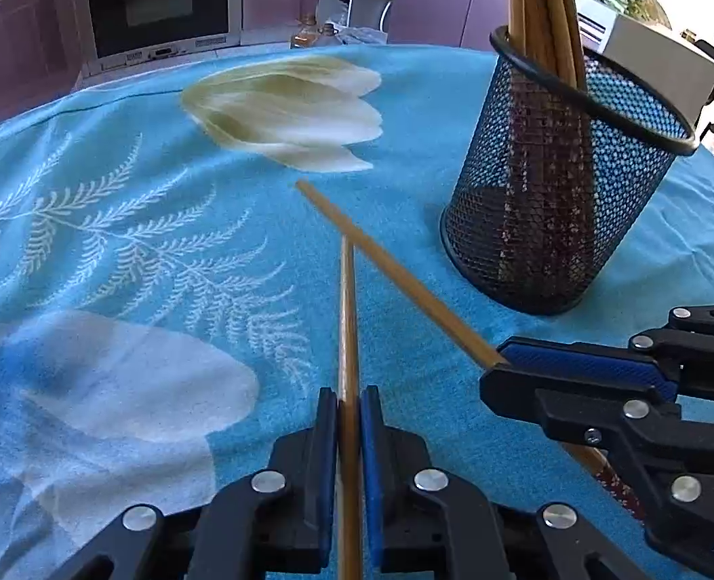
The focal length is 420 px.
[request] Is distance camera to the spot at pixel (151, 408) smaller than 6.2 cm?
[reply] nope
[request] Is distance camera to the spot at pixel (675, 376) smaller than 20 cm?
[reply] yep
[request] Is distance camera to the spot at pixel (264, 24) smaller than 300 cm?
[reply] yep
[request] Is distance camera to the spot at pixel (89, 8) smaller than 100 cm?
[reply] nope
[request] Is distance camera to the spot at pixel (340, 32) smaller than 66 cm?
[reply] nope
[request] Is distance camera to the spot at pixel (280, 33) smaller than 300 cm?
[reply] yep
